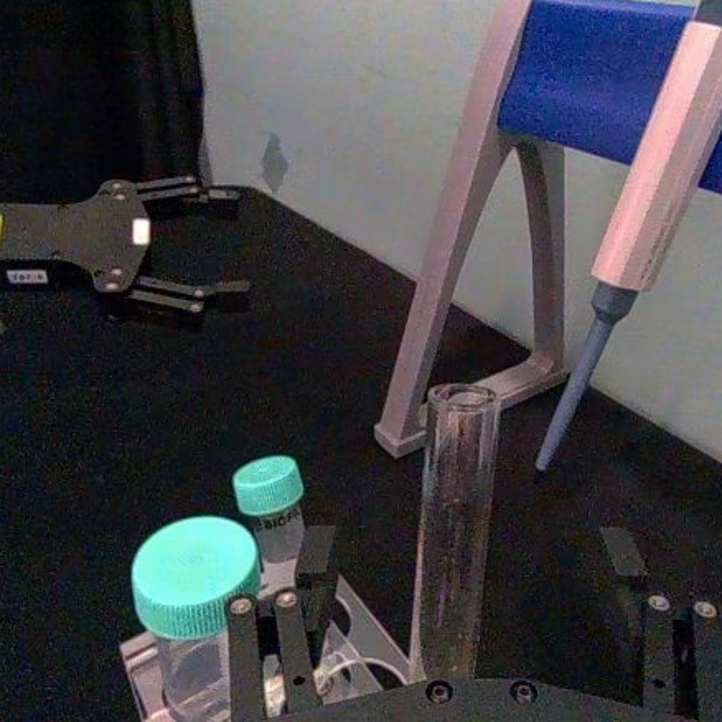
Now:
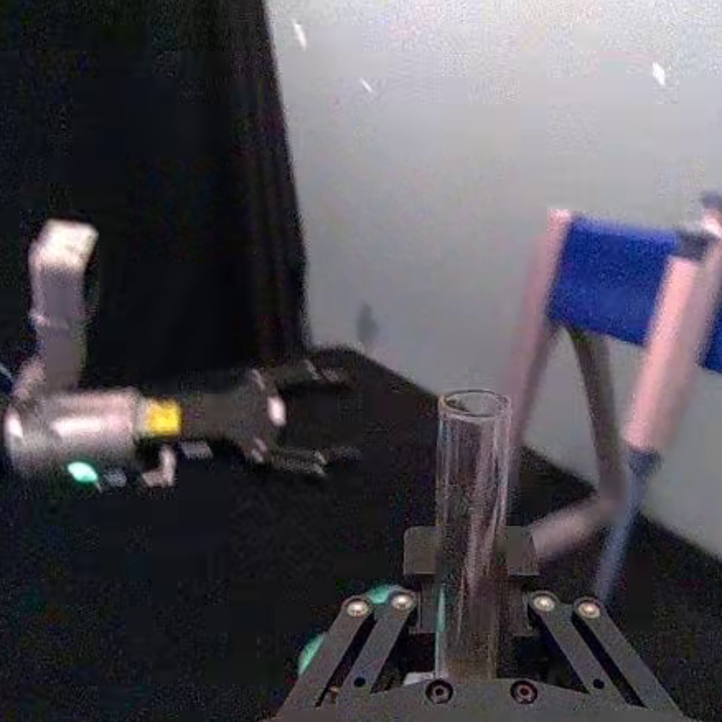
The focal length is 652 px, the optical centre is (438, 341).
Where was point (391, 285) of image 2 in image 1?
[303, 112]
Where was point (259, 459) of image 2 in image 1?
[113, 288]
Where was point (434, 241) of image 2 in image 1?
[355, 53]
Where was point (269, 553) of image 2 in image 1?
[142, 414]
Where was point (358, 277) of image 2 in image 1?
[264, 102]
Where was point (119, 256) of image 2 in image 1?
out of view
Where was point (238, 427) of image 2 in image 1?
[84, 248]
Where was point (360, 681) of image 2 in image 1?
on the gripper
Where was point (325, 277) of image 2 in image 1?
[226, 103]
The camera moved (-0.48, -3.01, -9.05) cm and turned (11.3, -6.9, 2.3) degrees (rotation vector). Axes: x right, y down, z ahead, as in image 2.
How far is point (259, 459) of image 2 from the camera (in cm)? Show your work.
Match in image 1: (113, 288)
Lens distortion: small
Without the rotation = (113, 288) rotated by (-11.3, 6.9, -2.3) degrees = (205, 428)
Shift in x = 205 − 259 = -54 px
Pixels from centre = 205 − 438 = -233 px
Depth = (focal length × move right − pixels from centre × move ahead) ÷ shift = (652 × (-0.48) − (-233) × (-9.05)) ÷ (-54) = (-312.96 − 2108.65) ÷ (-54) = -2421.61 ÷ (-54) = 44.8 cm
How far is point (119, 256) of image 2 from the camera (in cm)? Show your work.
Match in image 1: out of view, so can't triangulate
Depth ≈ 96.1 cm
